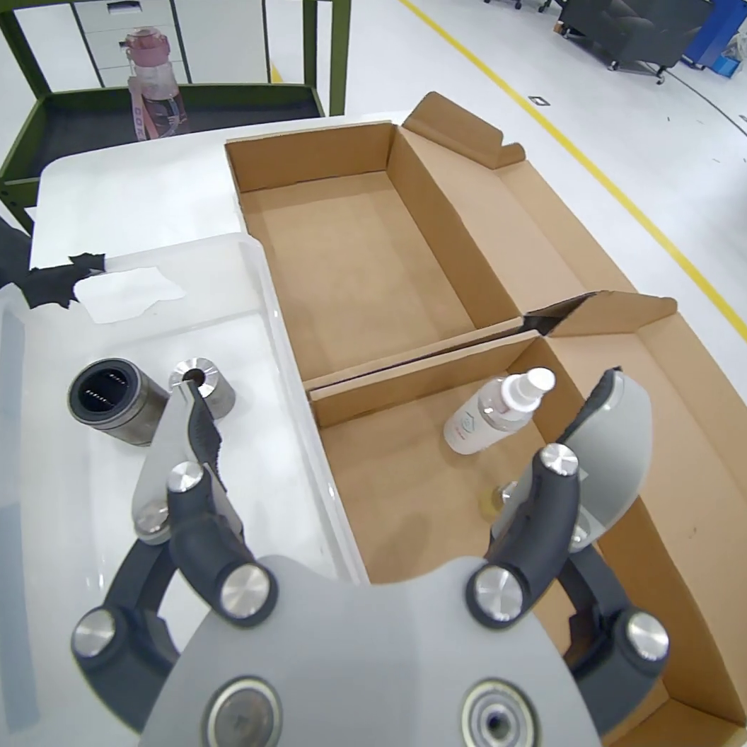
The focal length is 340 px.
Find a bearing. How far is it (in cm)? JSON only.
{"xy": [113, 410], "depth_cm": 23.3}
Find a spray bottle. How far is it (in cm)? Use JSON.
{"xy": [491, 416], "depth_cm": 23.2}
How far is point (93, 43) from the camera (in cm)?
121.0
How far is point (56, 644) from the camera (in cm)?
21.5
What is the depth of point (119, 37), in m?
1.236
